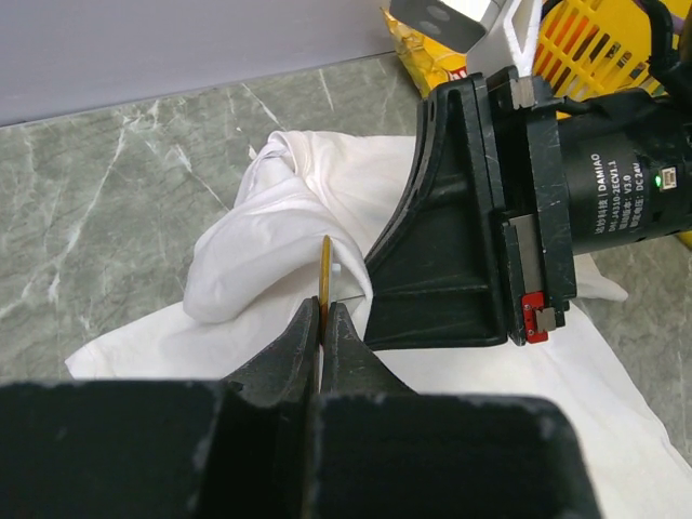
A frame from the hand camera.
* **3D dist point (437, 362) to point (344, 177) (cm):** 18
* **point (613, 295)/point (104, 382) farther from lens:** point (613, 295)
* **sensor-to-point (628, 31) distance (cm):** 42
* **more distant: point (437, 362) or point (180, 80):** point (180, 80)
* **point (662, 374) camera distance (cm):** 37
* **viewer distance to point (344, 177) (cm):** 39
